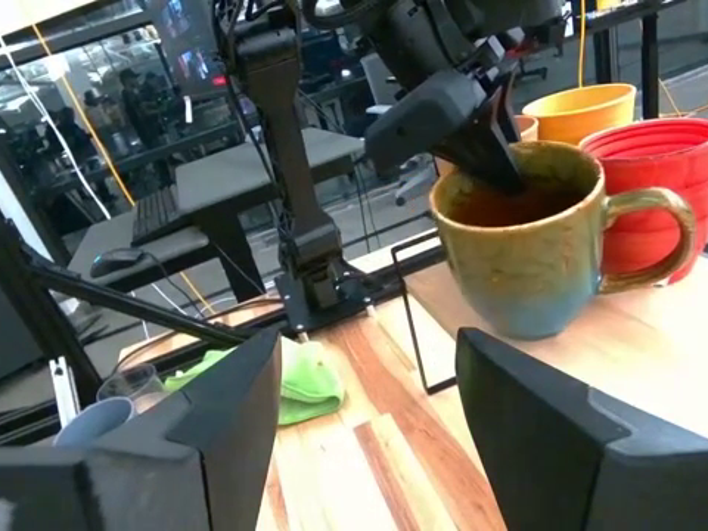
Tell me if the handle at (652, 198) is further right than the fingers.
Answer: Yes
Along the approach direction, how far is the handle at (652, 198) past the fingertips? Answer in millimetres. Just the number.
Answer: 171
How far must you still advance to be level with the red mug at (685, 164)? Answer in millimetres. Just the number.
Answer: 215
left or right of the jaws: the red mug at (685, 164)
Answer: right
